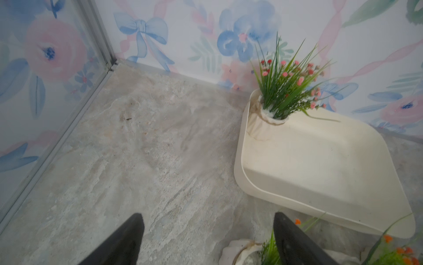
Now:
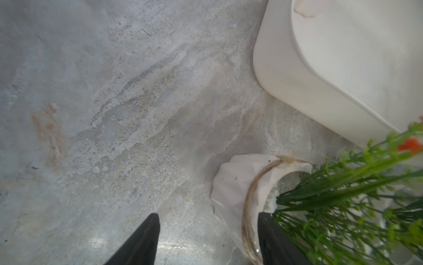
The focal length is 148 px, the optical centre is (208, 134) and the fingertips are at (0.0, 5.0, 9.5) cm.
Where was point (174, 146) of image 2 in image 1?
[193, 238]
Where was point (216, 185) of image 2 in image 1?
[220, 264]
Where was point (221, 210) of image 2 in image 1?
out of view
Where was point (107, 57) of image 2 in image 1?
[158, 191]
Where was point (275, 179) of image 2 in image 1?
[244, 257]
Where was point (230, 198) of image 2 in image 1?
out of view
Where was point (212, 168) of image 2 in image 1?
[217, 252]
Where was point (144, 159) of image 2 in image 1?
[175, 249]
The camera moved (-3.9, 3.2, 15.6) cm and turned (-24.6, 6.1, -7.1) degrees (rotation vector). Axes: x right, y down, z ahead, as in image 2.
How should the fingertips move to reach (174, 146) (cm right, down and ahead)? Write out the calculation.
Same point in image 1: (193, 238)
Lens distortion: small, but non-square pixels can throw off triangulation
Estimated depth ≈ 16.5 cm
Right of the camera = (x − centre x) × depth / focal length = (174 − 208) × 16.5 / 148 = -3.8 cm
Down from the camera = (y − centre y) × depth / focal length = (146 − 134) × 16.5 / 148 = 1.3 cm
Offset = (right, down, depth) − fingertips = (-3.8, 1.3, 16.5) − (0.0, 5.0, 9.5) = (-3.8, -3.7, 7.0) cm
Would closing now pinch that exact spot? no
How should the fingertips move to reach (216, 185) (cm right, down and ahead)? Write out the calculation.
Same point in image 1: (220, 264)
Lens distortion: small
With the camera's turn undone = (220, 264) rotated by (24.6, -6.1, 7.1) degrees = (194, 178)
Shift in x = 194 − 216 = -22 px
Pixels from centre = 194 − 208 = -14 px
Depth = (focal length × move right − pixels from centre × move ahead) / shift = (148 × (-3.9) − (-14) × 15.6) / (-22) = (-577.2 − (-218.4)) / (-22) = -358.8 / (-22) = 16.3 cm
Right of the camera ≈ 0.8 cm
Down from the camera ≈ 5.2 cm
Offset = (right, down, depth) − fingertips = (0.8, 5.2, 16.3) − (0.0, 5.0, 9.5) = (0.8, 0.2, 6.8) cm
Would closing now pinch that exact spot? no
